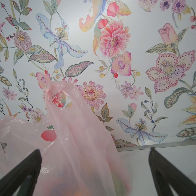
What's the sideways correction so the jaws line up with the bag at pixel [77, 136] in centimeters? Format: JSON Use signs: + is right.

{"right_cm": -4.4}

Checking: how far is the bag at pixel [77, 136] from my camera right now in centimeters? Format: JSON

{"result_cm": 30.6}

